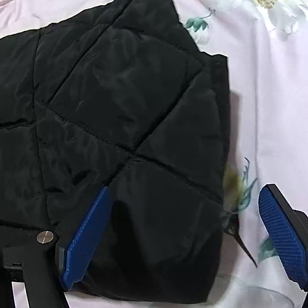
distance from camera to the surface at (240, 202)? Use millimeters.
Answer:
Its depth is about 187 millimeters.
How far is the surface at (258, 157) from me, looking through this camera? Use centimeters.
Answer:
Estimated at 19.4 centimeters.
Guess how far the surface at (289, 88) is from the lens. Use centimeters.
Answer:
I'd say 20.4 centimeters.
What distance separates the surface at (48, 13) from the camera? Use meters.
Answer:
Maybe 0.434 meters.
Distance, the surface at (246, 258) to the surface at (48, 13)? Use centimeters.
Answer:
56.7 centimeters
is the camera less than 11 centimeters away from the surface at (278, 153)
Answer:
No
